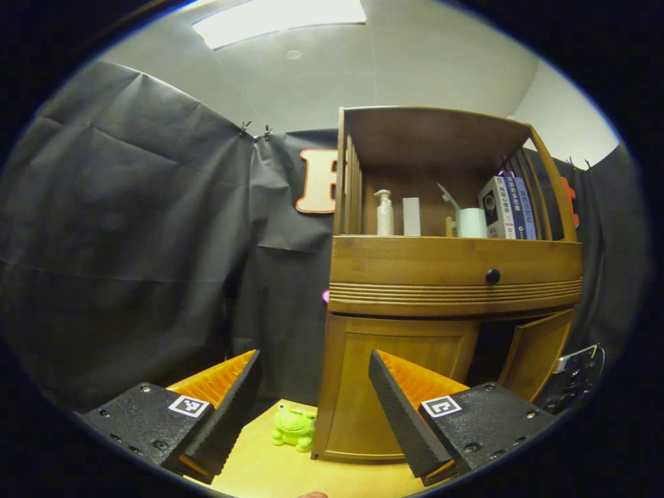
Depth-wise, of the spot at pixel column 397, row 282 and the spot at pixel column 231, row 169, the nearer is the spot at pixel column 397, row 282.
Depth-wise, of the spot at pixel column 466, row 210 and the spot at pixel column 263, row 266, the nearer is the spot at pixel column 466, row 210.
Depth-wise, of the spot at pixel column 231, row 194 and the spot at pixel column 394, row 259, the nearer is the spot at pixel column 394, row 259.
